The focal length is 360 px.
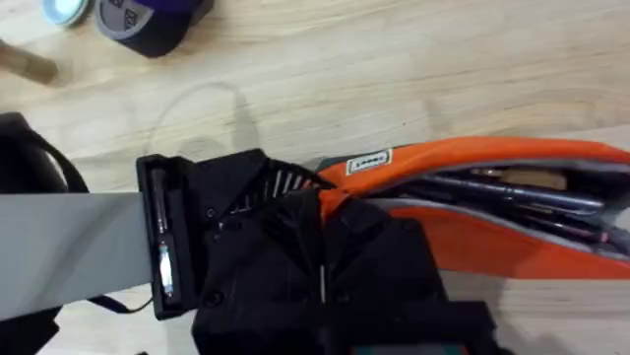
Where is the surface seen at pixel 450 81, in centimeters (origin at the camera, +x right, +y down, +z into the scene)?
(11.2, -7.8, 30.7)

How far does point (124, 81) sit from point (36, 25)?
0.682 ft

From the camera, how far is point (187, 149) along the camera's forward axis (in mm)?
396

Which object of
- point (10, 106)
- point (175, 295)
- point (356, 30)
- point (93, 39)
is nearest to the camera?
point (175, 295)

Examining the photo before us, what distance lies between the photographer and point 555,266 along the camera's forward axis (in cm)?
24.2

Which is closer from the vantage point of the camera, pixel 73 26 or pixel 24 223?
pixel 24 223

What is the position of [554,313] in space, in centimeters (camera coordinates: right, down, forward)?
(17.2, 10.3, 26.3)

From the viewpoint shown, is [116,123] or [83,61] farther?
[83,61]

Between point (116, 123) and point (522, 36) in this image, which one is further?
point (116, 123)

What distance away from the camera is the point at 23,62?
0.455 meters

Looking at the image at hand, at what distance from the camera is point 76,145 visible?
0.458m

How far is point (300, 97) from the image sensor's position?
1.165 feet

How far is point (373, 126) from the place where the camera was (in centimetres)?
32.6

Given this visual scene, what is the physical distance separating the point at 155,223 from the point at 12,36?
52.5cm

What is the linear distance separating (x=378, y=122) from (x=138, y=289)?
31.4 cm

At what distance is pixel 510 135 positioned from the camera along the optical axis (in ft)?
0.940

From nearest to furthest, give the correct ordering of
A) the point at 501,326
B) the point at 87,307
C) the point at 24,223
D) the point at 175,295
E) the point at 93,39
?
the point at 24,223 → the point at 175,295 → the point at 501,326 → the point at 87,307 → the point at 93,39

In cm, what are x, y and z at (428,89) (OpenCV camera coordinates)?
(9.5, -7.2, 31.3)

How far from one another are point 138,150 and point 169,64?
107 mm

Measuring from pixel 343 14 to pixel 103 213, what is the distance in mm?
272

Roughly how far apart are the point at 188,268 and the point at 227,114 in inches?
8.14

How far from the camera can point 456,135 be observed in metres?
0.301

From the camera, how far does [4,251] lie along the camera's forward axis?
154 millimetres
